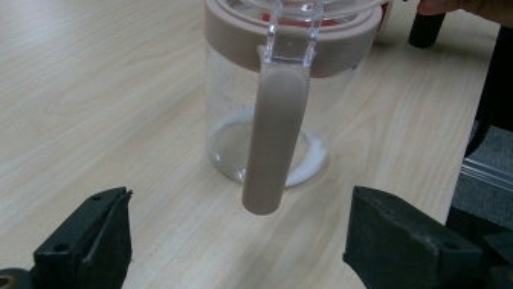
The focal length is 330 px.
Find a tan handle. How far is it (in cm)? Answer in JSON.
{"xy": [284, 80], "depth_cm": 11.7}
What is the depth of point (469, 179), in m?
1.00
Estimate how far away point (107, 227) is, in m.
0.08
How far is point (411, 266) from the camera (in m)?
0.07
